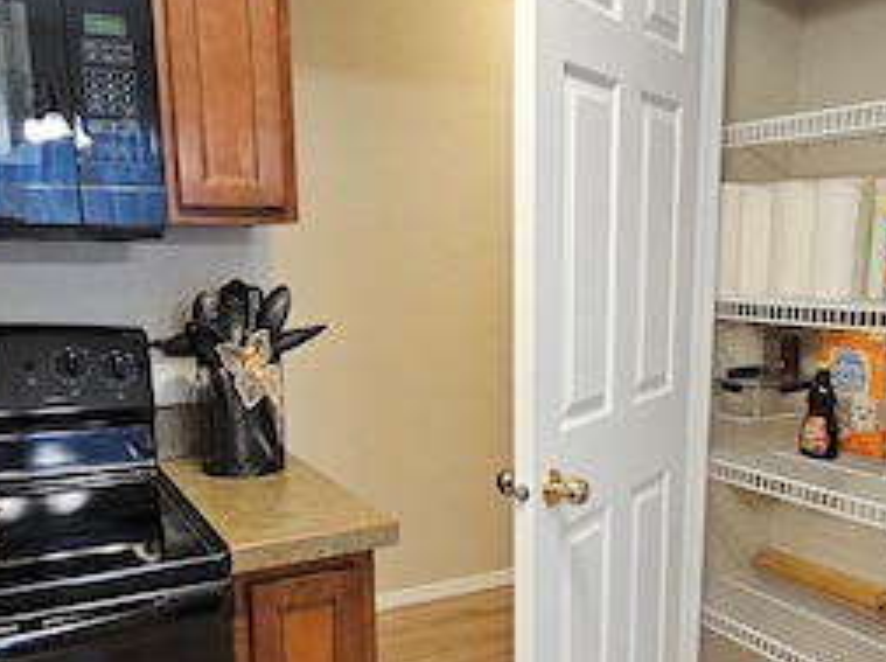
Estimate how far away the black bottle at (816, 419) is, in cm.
233.0
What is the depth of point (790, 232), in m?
2.154
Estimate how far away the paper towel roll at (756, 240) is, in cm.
221.5
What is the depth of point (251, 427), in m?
1.633
